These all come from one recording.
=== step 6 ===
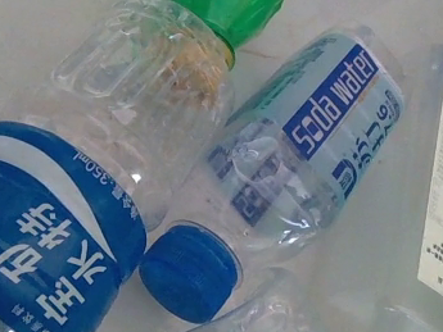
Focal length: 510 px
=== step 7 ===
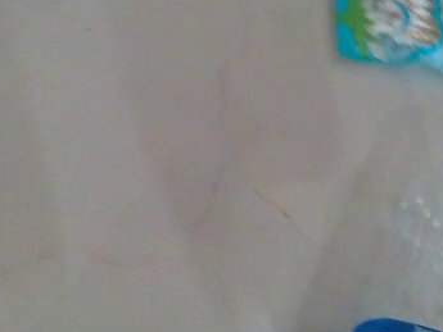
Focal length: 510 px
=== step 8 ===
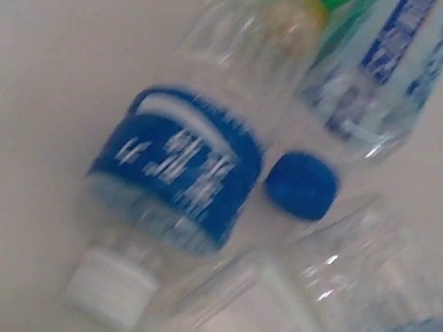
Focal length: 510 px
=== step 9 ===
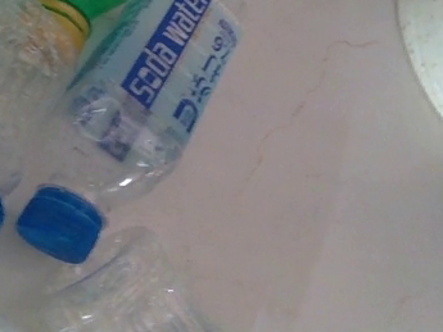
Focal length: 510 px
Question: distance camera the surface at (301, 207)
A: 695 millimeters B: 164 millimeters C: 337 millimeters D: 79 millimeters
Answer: C: 337 millimeters

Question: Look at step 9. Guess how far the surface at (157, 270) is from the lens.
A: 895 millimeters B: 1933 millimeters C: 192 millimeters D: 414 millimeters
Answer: C: 192 millimeters

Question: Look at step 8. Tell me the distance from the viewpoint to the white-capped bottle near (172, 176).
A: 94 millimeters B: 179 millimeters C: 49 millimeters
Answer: B: 179 millimeters

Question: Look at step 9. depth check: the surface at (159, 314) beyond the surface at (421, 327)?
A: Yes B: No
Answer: B: No

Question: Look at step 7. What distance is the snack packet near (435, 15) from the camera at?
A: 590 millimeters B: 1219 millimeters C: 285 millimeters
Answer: C: 285 millimeters

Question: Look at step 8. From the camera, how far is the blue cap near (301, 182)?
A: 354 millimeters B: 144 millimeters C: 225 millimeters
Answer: C: 225 millimeters

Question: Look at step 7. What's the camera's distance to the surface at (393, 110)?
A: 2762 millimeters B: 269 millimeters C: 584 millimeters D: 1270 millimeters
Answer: B: 269 millimeters

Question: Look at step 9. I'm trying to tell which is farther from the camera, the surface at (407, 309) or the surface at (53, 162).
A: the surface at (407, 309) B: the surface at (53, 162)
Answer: A: the surface at (407, 309)

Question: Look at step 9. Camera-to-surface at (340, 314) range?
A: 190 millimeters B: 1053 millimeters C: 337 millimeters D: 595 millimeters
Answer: C: 337 millimeters

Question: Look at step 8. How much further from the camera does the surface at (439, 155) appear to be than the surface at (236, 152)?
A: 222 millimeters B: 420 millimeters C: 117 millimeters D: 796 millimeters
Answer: C: 117 millimeters

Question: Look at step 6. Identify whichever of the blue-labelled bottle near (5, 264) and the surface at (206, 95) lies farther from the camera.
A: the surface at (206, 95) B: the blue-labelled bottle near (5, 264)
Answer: A: the surface at (206, 95)

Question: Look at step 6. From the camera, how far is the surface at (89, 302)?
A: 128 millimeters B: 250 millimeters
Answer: A: 128 millimeters

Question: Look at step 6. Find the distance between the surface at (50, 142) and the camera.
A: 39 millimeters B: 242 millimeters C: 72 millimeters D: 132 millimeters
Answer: D: 132 millimeters

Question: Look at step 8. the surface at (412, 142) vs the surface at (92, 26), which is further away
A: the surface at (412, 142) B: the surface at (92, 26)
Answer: A: the surface at (412, 142)

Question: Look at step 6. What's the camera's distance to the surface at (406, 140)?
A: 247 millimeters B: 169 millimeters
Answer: A: 247 millimeters

